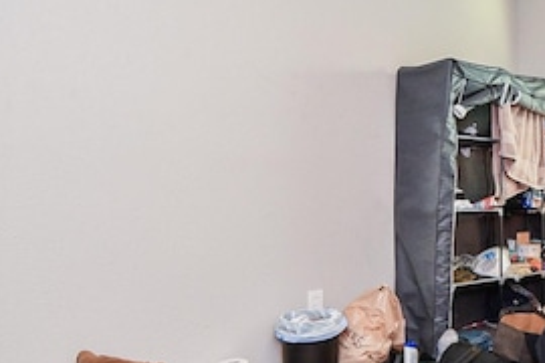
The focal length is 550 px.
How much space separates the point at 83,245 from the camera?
9.12 ft

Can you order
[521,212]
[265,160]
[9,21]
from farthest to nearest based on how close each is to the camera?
[521,212], [265,160], [9,21]

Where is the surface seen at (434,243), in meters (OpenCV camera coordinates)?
(0.99, 0.37, 3.16)

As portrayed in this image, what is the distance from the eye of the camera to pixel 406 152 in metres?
3.46

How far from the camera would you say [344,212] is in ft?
11.2

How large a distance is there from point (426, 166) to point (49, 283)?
2.05 metres

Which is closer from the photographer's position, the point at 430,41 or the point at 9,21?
the point at 9,21

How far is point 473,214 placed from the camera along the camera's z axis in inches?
149

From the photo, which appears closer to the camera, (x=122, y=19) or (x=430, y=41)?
(x=122, y=19)

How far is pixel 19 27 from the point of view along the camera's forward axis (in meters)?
2.67

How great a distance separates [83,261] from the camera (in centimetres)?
278

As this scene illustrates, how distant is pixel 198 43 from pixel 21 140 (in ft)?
3.09

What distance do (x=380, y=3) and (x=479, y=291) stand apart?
7.07 ft

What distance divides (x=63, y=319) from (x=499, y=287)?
102 inches

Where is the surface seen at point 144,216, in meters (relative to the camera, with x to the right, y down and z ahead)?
(-0.58, 0.17, 2.90)

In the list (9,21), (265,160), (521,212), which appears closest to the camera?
(9,21)

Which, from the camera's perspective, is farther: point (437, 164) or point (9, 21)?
point (437, 164)

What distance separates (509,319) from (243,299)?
1.64 meters

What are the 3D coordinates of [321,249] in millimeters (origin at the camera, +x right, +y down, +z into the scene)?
(327, 414, 3351)

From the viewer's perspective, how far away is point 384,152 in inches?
140

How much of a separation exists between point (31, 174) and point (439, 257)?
2104 mm

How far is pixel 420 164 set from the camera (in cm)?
332

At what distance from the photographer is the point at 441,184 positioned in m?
3.17
